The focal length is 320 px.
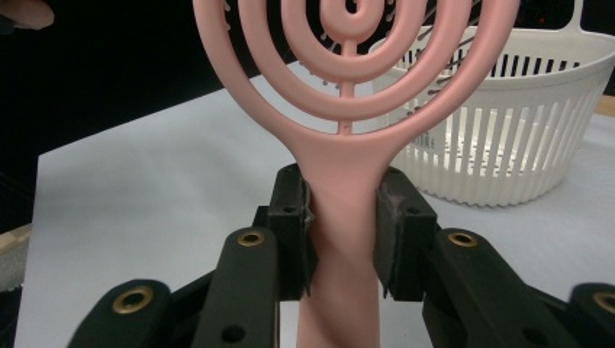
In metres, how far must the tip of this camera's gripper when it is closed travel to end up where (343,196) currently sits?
0.037

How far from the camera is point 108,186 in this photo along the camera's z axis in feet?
1.151

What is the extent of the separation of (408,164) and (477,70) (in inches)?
7.29

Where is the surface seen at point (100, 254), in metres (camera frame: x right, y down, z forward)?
(-0.171, 0.067, 0.260)

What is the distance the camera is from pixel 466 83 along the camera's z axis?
0.069 metres

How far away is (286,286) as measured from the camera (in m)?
0.069

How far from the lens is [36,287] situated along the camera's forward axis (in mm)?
241

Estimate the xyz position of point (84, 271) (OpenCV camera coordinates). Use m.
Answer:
(-0.175, 0.077, 0.246)

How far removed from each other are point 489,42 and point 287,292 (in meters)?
0.069

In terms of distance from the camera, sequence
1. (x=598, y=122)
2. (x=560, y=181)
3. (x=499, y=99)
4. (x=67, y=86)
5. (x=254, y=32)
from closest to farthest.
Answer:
(x=254, y=32)
(x=499, y=99)
(x=560, y=181)
(x=598, y=122)
(x=67, y=86)

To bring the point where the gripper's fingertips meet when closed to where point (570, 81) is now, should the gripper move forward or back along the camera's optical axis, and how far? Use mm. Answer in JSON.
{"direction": "forward", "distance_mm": 56}

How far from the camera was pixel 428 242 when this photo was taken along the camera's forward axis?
2.71 inches

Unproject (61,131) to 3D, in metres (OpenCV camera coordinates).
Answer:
(-0.492, -0.085, 0.628)

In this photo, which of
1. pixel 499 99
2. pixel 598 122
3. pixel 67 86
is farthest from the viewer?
pixel 67 86

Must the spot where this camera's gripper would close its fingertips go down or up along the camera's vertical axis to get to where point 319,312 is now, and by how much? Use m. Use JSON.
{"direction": "down", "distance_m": 0.030}

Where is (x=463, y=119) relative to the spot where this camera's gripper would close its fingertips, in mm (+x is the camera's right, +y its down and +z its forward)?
(92, -41, 89)

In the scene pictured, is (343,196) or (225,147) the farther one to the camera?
(225,147)

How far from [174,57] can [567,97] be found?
28.37 inches

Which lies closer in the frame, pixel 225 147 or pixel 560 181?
pixel 560 181

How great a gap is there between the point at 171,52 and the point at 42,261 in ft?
1.823

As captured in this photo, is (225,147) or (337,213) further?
(225,147)

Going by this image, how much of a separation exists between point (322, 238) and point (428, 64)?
47mm

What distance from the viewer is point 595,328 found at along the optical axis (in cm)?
5.1

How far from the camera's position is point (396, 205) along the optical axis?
0.231 ft

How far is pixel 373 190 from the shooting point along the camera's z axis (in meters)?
0.078

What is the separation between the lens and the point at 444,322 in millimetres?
65

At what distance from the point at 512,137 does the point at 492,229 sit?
6.5 cm
